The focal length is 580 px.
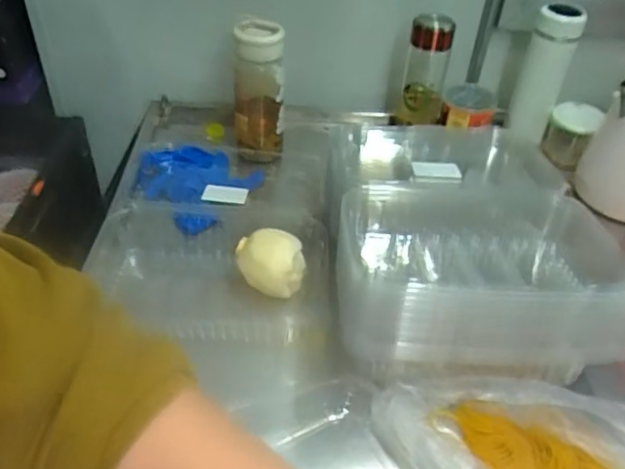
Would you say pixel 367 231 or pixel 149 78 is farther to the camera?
pixel 149 78

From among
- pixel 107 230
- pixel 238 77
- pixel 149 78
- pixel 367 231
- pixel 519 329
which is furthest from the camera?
pixel 149 78

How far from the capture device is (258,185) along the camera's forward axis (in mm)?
907

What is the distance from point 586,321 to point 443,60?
0.494 meters

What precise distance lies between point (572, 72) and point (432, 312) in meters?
0.659

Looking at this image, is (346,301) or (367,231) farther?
(367,231)

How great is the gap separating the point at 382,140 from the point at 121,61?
0.514 metres

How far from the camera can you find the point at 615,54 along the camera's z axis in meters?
0.945

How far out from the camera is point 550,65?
0.858 meters

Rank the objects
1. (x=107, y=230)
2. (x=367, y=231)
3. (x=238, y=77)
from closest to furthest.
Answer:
(x=367, y=231)
(x=107, y=230)
(x=238, y=77)

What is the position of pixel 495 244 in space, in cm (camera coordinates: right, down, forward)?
(21.1, 1.2, 67.7)

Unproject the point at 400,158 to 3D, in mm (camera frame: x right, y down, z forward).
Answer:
(126, -109, 833)

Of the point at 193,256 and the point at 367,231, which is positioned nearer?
the point at 367,231

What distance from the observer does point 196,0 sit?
2.966ft

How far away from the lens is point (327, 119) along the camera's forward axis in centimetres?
100.3

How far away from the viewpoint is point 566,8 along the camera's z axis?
32.67 inches

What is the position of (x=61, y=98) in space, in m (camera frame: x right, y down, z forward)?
(-0.477, -0.259, 1.106)

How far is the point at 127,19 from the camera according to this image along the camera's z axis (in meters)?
0.966

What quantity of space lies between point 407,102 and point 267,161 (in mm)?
246

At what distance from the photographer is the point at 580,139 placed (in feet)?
2.933

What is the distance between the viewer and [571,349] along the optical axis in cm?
55.2

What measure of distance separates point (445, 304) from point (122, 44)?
76.3cm

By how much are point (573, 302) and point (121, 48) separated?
32.95 inches
